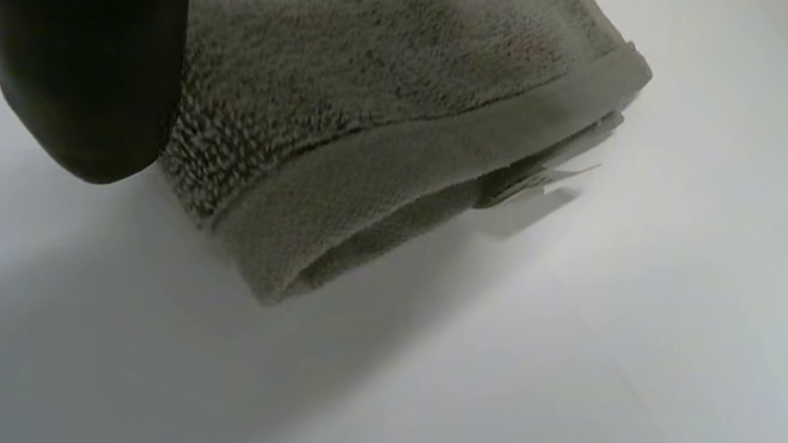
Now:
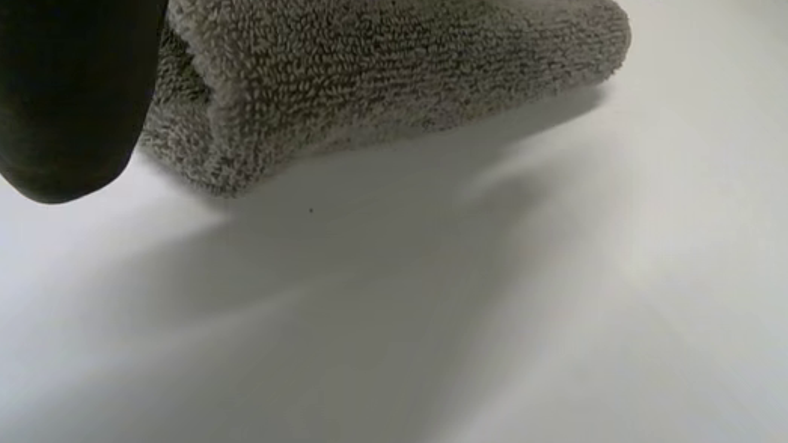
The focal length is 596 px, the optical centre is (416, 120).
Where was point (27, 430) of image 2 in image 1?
out of view
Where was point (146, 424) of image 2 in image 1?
out of view
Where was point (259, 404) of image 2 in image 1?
out of view
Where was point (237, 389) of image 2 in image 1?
out of view
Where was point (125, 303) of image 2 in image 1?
out of view
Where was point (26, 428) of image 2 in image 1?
out of view
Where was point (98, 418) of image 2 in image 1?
out of view
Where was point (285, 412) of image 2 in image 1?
out of view
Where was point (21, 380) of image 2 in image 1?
out of view
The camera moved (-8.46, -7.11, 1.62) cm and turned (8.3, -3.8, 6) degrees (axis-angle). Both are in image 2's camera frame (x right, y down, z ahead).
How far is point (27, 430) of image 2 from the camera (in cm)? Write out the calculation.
Same point in image 1: out of view, so can't triangulate
Estimated depth ≈ 11.8 cm
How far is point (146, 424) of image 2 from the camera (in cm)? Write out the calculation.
Same point in image 1: out of view, so can't triangulate
Estimated depth ≈ 12.6 cm
